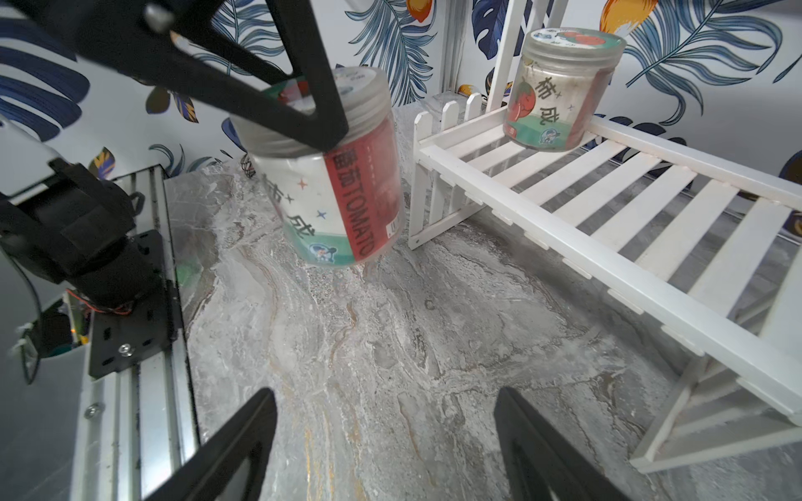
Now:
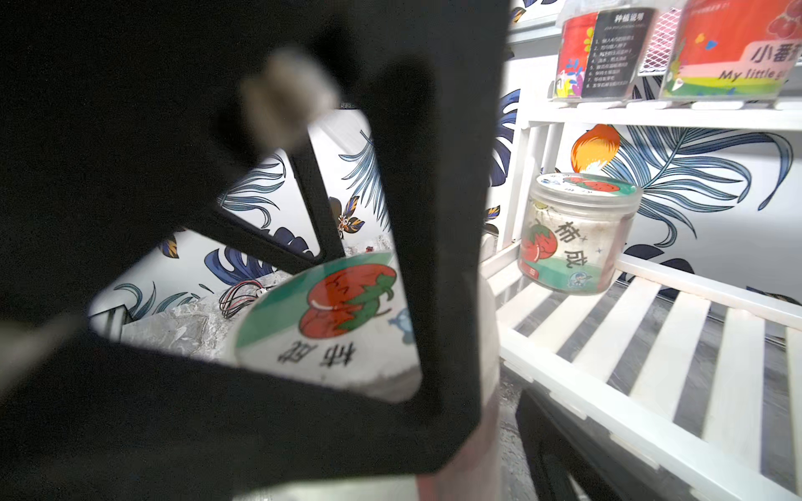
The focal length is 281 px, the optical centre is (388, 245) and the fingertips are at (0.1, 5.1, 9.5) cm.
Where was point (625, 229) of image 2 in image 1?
[601, 87]
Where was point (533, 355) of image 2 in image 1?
[488, 186]
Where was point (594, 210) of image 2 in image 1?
[572, 64]
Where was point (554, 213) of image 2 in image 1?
[537, 69]
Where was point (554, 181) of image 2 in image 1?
[546, 35]
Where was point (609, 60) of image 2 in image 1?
out of view
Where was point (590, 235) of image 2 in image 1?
[564, 90]
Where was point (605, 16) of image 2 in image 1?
out of view
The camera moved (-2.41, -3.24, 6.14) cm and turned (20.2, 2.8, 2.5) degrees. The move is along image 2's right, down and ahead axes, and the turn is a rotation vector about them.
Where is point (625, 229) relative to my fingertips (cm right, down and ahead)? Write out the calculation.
Same point in image 1: (601, 87)
Lens distortion: small
Corrected for the turn = (601, 87) rotated by (-20.2, -2.8, -2.5) degrees = (553, 195)
Disparity in x = 553 − 625 = -72 px
Pixels from centre = 553 − 388 = 165 px
Depth = (focal length × move right − pixels from centre × move ahead) / disparity = (281 × (-2.41) − 165 × 6.14) / (-72) = (-677.21 − 1013.1) / (-72) = -1690.31 / (-72) = 23.5 cm
Right of the camera ≈ 20.0 cm
Down from the camera ≈ -1.2 cm
From the fingertips = (right, down, depth) − fingertips = (20.0, -1.2, 23.5) − (0.1, 5.1, 9.5) = (19.9, -6.3, 14.0) cm
Would the fingertips close on that exact spot? no
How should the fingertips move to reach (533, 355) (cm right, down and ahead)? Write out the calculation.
Same point in image 1: (488, 186)
Lens distortion: small, but non-square pixels can throw off triangulation
Depth ≈ 18.7 cm
Right of the camera ≈ 9.7 cm
Down from the camera ≈ 6.9 cm
From the fingertips = (right, down, depth) − fingertips = (9.7, 6.9, 18.7) − (0.1, 5.1, 9.5) = (9.6, 1.8, 9.2) cm
Would the fingertips close on that exact spot? no
